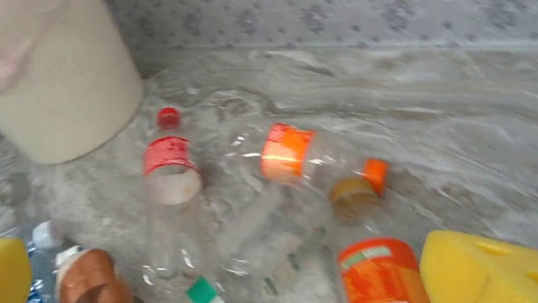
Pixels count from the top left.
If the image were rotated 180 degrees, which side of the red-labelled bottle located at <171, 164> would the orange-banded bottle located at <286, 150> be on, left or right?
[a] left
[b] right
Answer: [a]
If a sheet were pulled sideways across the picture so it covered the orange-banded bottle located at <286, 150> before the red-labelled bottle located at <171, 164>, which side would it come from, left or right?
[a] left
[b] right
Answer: [b]
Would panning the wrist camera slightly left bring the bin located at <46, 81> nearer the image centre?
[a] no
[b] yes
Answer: [b]
